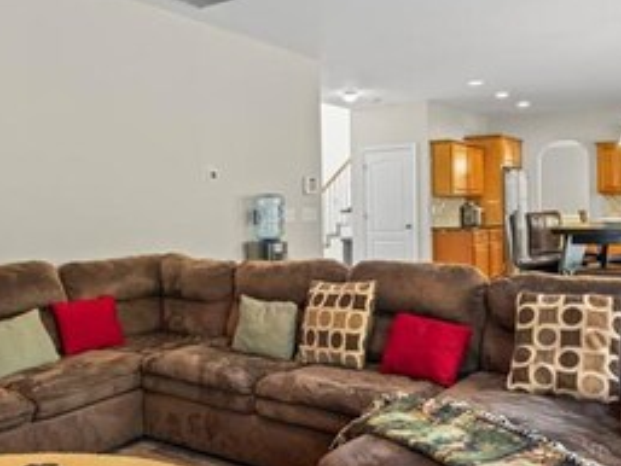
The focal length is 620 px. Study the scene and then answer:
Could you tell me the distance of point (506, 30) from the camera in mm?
4985

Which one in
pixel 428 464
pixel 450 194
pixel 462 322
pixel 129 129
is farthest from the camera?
pixel 450 194

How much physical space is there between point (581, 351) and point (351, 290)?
49.5 inches

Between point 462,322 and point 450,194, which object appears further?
point 450,194

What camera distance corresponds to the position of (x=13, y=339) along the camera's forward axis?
3.50 metres

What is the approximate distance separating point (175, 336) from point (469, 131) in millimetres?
6792

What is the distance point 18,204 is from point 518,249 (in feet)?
13.2

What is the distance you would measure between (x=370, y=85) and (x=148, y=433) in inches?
195

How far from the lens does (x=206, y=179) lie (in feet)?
17.0

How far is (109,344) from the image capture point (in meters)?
3.92

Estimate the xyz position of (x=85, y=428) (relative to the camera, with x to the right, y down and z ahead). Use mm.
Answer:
(-1102, 966, 3317)

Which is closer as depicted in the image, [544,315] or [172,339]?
[544,315]

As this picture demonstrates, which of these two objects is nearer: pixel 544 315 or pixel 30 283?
pixel 544 315

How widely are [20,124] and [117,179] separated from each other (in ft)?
2.47

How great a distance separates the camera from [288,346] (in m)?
3.49

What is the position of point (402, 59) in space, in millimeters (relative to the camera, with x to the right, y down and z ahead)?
(937, -1735, 5980)

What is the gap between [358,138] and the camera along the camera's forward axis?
9.10 meters

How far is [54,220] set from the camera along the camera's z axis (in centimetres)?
418

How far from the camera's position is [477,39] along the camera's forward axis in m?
5.27

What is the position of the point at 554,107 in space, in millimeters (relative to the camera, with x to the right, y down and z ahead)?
(3716, -1914, 8959)

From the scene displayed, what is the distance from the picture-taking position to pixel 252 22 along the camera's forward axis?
197 inches

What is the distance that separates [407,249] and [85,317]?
5525mm

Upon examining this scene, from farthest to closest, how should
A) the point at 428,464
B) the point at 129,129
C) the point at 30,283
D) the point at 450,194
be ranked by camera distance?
the point at 450,194, the point at 129,129, the point at 30,283, the point at 428,464
